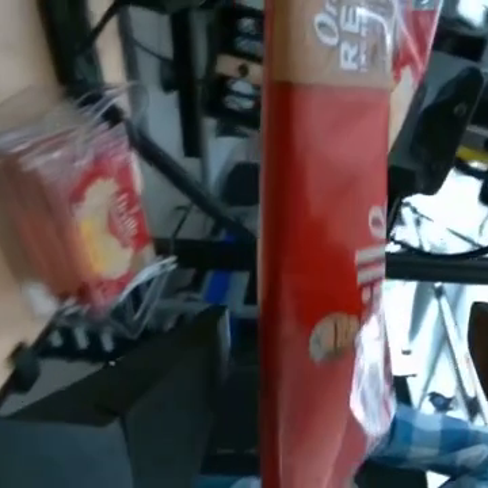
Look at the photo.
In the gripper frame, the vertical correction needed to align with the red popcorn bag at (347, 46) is 6.4 centimetres up.
